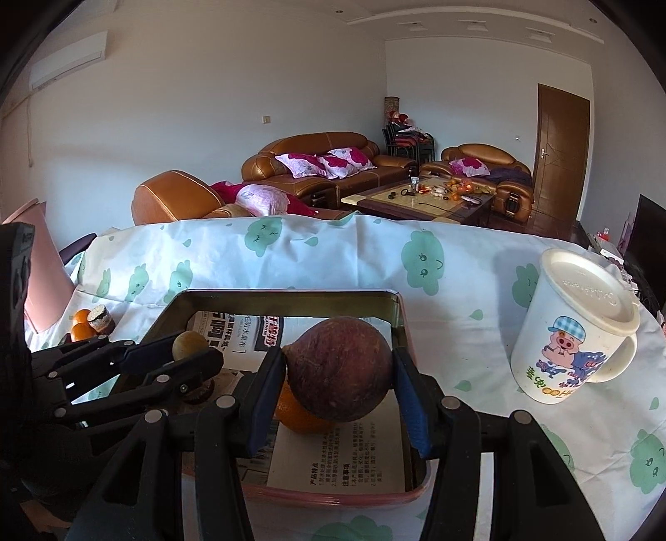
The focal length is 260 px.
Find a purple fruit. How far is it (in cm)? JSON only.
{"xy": [338, 365], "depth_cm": 9.7}
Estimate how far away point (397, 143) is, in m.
3.405
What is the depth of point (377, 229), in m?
0.264
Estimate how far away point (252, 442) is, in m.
0.063
